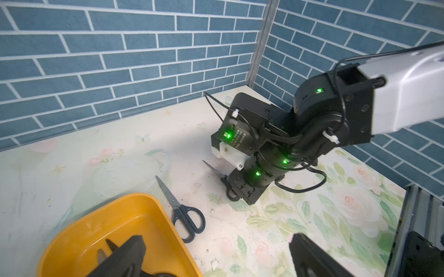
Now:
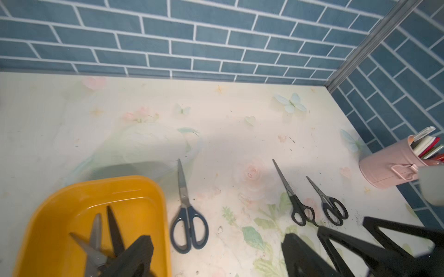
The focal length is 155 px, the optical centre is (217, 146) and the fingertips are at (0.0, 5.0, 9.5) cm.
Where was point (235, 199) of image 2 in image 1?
[214, 184]
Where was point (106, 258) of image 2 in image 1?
out of view
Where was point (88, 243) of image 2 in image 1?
out of view
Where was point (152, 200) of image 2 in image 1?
[148, 215]
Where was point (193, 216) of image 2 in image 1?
[187, 211]
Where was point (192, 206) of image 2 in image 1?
[182, 205]
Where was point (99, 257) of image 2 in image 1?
out of view
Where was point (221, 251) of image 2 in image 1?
[219, 226]
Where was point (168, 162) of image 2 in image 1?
[147, 181]
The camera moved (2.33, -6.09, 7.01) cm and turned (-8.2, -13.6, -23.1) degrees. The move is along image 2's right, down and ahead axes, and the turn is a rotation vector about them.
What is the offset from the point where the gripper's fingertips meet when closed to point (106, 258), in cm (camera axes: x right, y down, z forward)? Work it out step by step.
Match in image 1: out of view, so can't triangulate
Estimated depth ≈ 23.4 cm
Right of the camera ≈ -16.8 cm
Down from the camera ≈ 15.8 cm
From the fingertips = (right, down, depth) − fingertips = (-16.8, 15.8, 23.4) − (0.0, 5.0, 9.5) = (-16.8, 10.8, 13.9) cm
Would closing now pinch that exact spot? no
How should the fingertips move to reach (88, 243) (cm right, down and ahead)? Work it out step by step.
Match in image 1: out of view, so can't triangulate
Estimated depth ≈ 24.3 cm
Right of the camera ≈ -20.2 cm
Down from the camera ≈ 14.1 cm
From the fingertips = (right, down, depth) − fingertips = (-20.2, 14.1, 24.3) − (0.0, 5.0, 9.5) = (-20.2, 9.1, 14.8) cm
Would closing now pinch that exact spot? no
